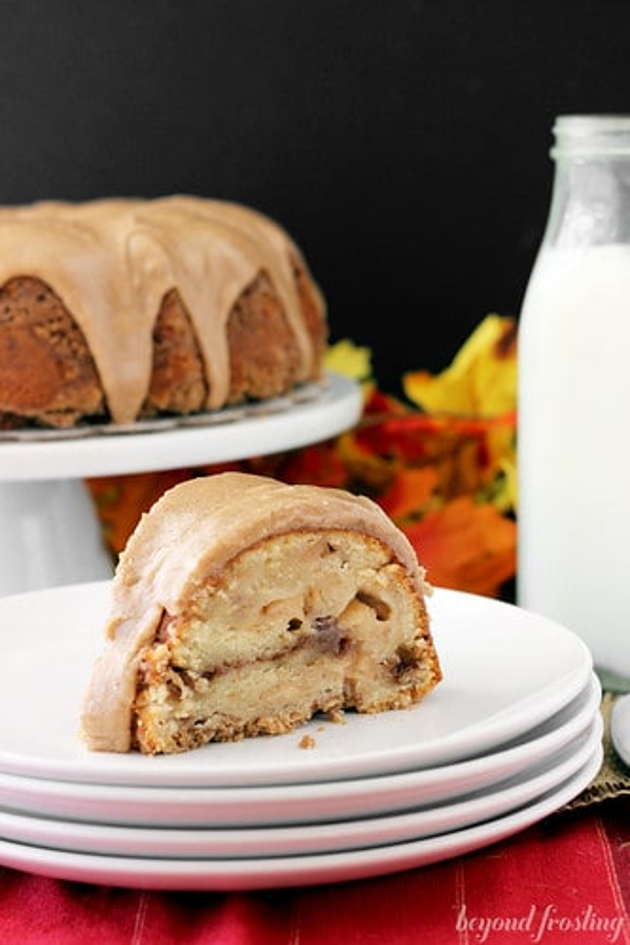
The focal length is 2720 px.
Side to side, the width of the slice of cake at <256, 616> is about 10.0 cm.
Relative to the camera, the slice of cake at <256, 616> sits at a depth of 78.8 cm.
